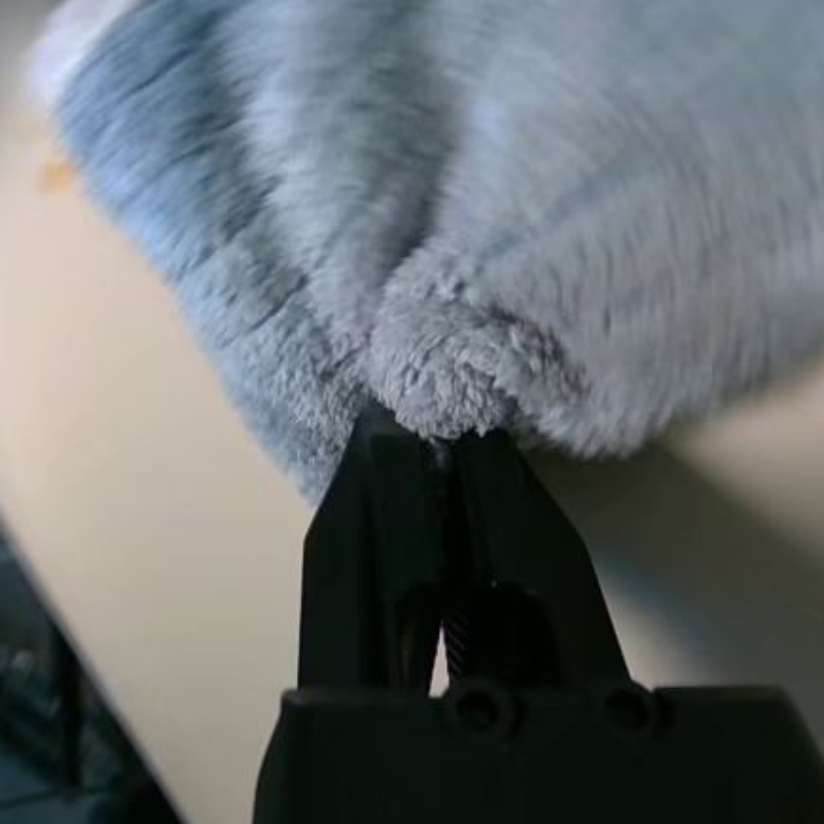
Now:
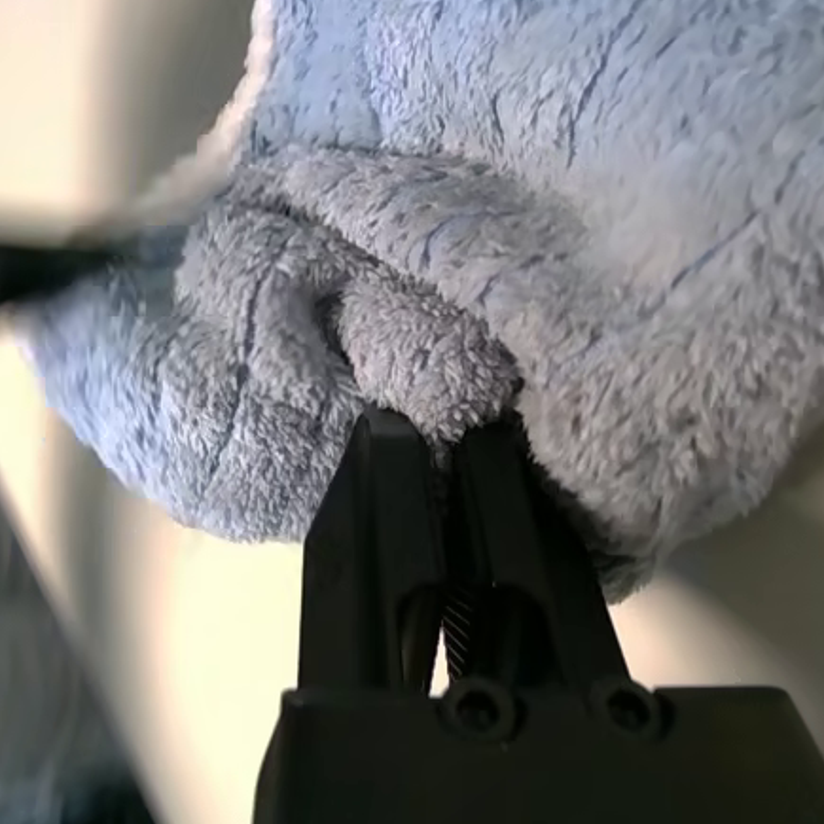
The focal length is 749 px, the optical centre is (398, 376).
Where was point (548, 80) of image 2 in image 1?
out of view
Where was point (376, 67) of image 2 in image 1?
out of view
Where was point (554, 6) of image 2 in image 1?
out of view
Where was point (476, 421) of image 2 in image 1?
moved
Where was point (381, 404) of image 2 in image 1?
moved
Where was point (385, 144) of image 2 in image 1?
out of view
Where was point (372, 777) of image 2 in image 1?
on the gripper
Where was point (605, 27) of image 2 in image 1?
out of view
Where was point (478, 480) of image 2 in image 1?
on the gripper
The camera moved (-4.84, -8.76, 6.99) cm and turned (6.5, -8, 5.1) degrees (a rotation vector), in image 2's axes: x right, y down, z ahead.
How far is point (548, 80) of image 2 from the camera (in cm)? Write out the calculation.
Same point in image 1: out of view, so can't triangulate
Depth by eye ≈ 12.0 cm
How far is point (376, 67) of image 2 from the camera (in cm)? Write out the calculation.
Same point in image 1: out of view, so can't triangulate
Depth by eye ≈ 13.6 cm
